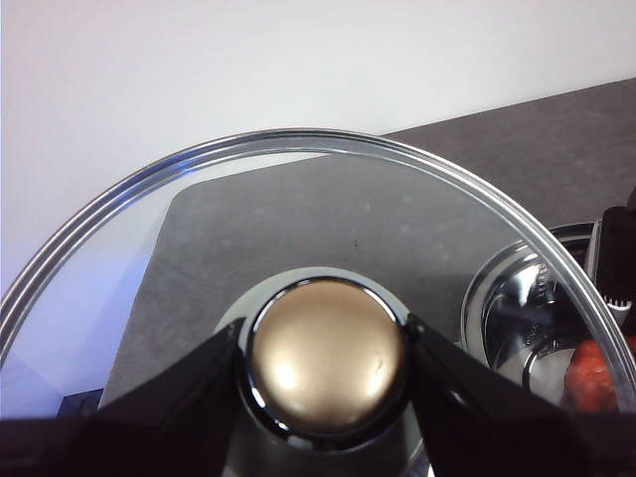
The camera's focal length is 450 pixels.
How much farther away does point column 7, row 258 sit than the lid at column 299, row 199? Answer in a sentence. Relative to the camera, point column 7, row 258 is deeper than the lid at column 299, row 199 by 8.2 inches.
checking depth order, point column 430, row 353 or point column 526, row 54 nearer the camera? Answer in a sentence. In this photo, of point column 430, row 353 and point column 526, row 54, the one closer to the camera is point column 430, row 353.
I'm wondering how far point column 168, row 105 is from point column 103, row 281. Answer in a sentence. A string stretched from point column 103, row 281 to point column 168, row 105 would measure 17.6 inches.
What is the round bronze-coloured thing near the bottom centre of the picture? It is the knob of a clear lid.
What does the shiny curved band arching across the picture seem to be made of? It seems to be made of metal.
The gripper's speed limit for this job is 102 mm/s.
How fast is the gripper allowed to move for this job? It is allowed to move at up to 102 mm/s.
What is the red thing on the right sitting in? A round, shiny container
